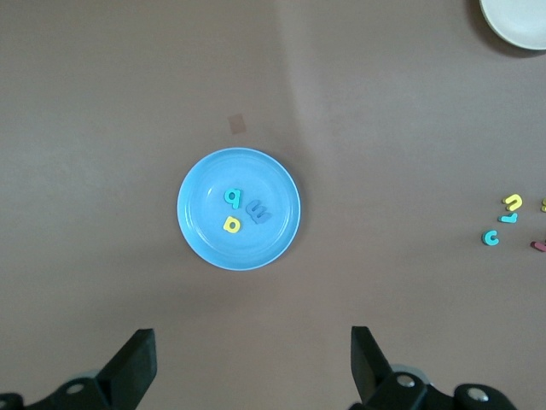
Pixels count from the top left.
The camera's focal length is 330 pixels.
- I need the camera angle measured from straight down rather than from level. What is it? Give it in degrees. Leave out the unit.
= 6
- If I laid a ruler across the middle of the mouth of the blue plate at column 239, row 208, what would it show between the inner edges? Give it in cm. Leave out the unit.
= 18.6
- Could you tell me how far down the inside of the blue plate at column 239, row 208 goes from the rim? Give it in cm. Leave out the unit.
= 1.9
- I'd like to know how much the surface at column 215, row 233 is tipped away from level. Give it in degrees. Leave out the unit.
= 4
